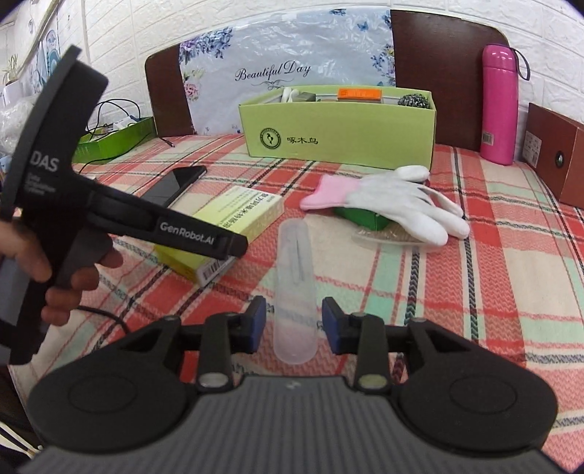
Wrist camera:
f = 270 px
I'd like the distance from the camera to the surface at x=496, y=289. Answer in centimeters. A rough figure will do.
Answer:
About 17cm
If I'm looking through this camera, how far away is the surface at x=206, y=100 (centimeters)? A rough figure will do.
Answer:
About 56cm
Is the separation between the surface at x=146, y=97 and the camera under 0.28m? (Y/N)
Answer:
N
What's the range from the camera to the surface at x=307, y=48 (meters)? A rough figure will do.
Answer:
About 0.42m
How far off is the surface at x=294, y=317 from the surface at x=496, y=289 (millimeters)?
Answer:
About 166mm
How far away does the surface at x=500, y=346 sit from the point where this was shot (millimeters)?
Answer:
About 133mm
